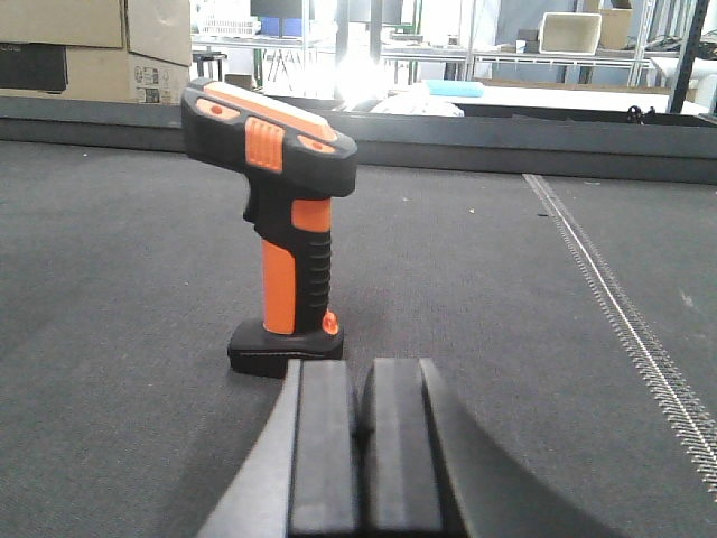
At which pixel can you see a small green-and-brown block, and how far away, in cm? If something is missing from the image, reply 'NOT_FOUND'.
NOT_FOUND
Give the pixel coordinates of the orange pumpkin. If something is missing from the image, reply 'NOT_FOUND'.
NOT_FOUND
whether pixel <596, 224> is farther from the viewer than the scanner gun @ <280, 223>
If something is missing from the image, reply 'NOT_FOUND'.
Yes.
